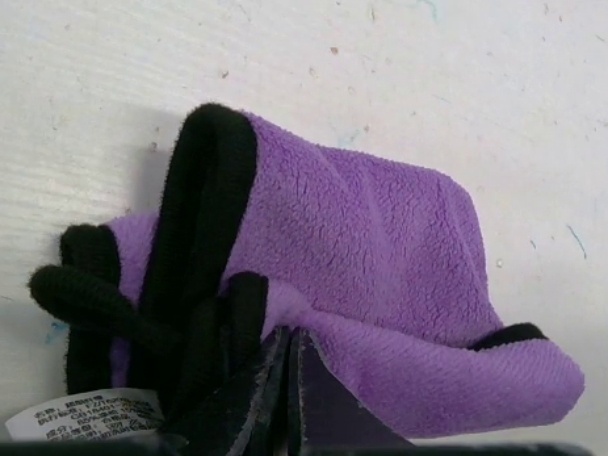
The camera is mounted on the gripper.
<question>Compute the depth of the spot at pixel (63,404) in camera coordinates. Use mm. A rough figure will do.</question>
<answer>111</answer>
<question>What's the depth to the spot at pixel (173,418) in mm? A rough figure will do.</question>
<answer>112</answer>
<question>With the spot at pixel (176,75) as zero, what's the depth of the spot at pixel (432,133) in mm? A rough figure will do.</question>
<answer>63</answer>
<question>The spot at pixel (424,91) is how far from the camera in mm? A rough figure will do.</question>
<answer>224</answer>
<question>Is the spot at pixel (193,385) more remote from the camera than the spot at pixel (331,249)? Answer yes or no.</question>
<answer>No.</answer>
